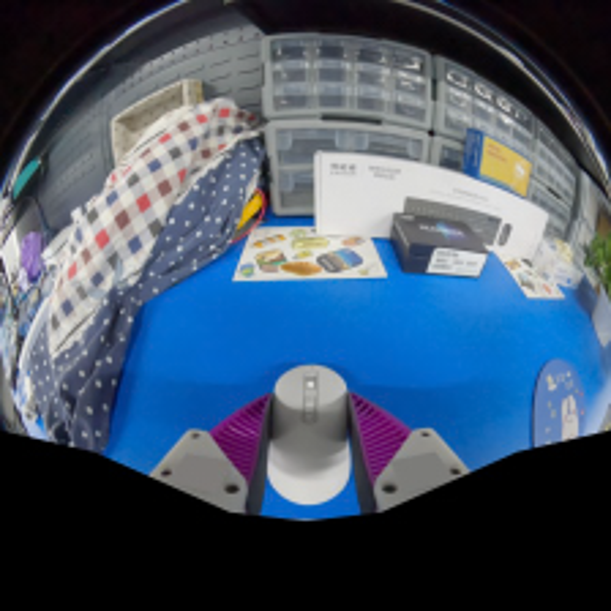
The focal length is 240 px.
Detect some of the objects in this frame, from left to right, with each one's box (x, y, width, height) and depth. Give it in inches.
food sticker sheet: [235, 226, 152, 55]; 14.0 in
clear plastic drawer organizer: [265, 120, 166, 95]; 13.0 in
white keyboard box: [314, 153, 234, 106]; 12.9 in
black box: [390, 213, 98, 65]; 11.1 in
clear plastic drawer organizer: [431, 136, 33, 36]; 11.9 in

